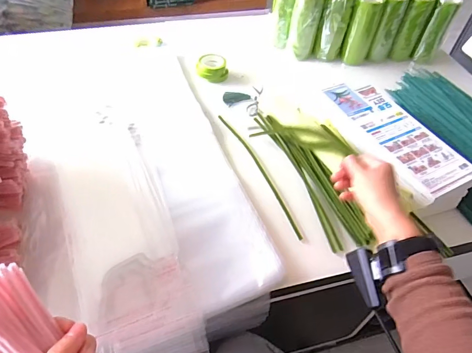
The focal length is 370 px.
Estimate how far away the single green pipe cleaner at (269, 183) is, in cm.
62.6
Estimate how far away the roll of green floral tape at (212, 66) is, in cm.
78.5
